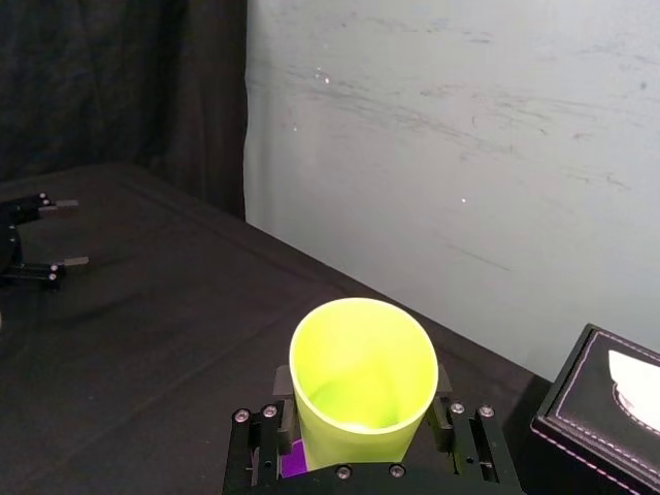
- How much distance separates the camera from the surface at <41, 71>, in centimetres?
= 65.8
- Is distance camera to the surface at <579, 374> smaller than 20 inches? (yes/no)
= Yes
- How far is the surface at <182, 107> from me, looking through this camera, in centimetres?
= 84.3
